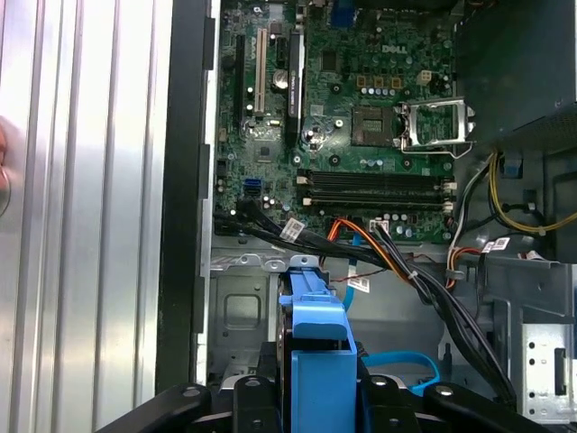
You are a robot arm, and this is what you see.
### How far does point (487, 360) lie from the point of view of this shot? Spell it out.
Twenty-six centimetres.

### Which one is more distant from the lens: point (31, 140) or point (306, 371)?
Point (31, 140).

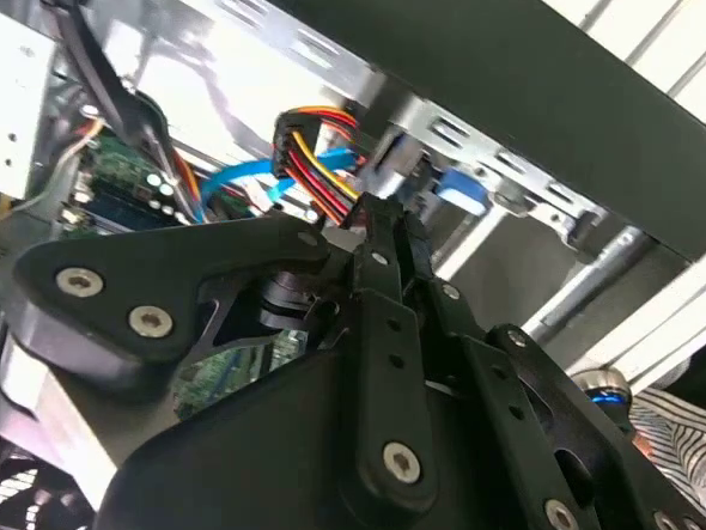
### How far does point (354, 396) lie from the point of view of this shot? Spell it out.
Seven centimetres.

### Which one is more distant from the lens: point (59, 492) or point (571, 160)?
Point (59, 492).

